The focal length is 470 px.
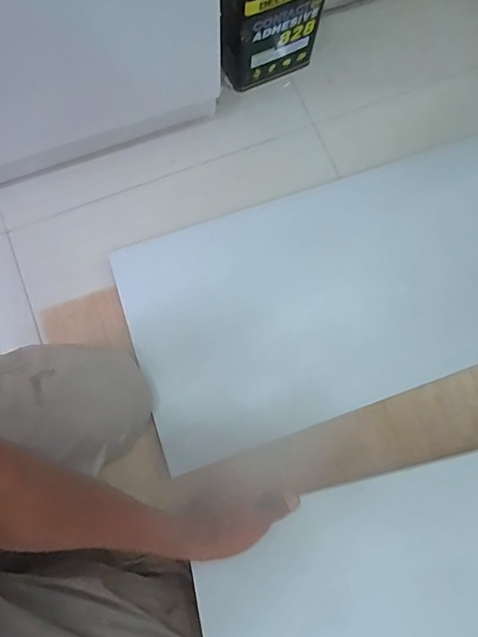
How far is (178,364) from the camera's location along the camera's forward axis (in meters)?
0.78

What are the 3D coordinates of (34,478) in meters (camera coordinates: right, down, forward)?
(-0.167, 0.131, 0.391)

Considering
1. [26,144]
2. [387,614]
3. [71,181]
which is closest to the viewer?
[387,614]

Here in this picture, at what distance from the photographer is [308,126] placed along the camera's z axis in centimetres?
89.2

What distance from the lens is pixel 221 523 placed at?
0.52 meters

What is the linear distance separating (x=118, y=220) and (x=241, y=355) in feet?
1.12

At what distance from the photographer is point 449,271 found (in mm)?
766

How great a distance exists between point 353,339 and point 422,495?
0.859ft

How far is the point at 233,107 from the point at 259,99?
0.05 meters

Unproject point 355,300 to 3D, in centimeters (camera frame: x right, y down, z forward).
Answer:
(19.0, -3.0, 77.7)

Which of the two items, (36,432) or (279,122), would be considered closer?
(36,432)

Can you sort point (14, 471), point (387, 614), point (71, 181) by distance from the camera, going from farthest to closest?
point (71, 181), point (387, 614), point (14, 471)

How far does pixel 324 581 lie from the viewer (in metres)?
0.55

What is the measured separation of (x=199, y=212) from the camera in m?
0.89

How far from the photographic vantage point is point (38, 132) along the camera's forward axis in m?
0.72

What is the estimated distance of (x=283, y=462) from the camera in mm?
750

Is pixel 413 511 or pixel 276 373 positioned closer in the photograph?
pixel 413 511

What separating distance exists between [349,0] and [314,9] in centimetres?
20.7

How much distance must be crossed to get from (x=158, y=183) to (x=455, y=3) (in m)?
0.73

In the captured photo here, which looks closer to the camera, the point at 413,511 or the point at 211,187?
the point at 413,511

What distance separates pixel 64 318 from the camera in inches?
30.63

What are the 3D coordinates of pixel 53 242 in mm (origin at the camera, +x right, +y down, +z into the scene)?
(-330, -135, 834)

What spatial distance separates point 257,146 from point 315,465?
1.900 ft
